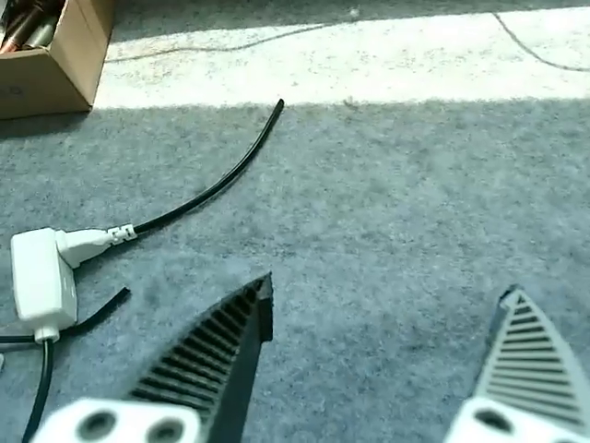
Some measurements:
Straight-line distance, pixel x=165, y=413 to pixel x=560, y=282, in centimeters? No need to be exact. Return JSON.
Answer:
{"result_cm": 20}
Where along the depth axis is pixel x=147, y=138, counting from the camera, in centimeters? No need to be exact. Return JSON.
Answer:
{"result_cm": 27}
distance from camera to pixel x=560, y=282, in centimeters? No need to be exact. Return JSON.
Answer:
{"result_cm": 20}
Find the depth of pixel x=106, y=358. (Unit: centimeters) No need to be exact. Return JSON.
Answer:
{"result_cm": 21}
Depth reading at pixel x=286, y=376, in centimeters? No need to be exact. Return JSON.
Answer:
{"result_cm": 20}
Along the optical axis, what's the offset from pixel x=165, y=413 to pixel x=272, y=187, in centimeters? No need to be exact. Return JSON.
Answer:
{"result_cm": 17}
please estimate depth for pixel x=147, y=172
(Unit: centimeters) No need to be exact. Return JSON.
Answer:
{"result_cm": 26}
